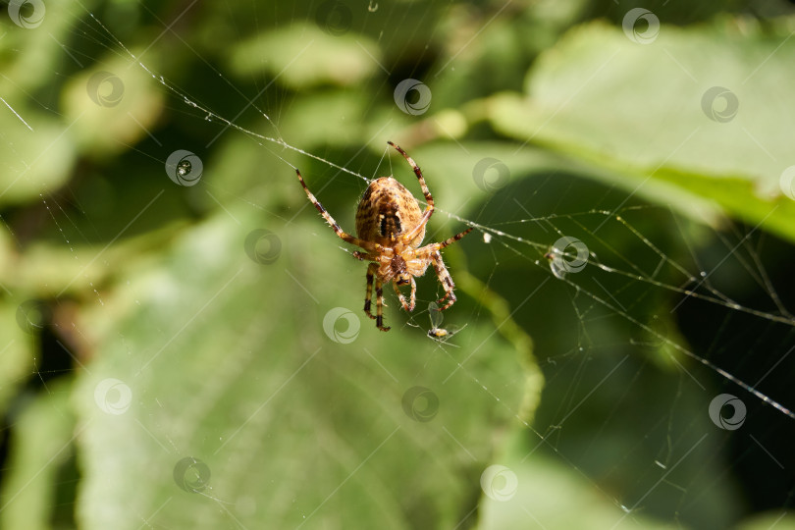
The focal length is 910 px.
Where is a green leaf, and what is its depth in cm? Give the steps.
Location: (306, 57)
Opposite edges: (230, 53), (377, 59)
Span in the image = √((377 − 230)² + (59 − 53)²) = 147 px
Physical span ≈ 4.0 cm
Distance = focal length × physical span / span in the image = 910 × 4.0 / 147 = 24.8 cm
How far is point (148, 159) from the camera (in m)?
0.245
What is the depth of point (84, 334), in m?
0.235
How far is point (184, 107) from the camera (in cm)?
24.2
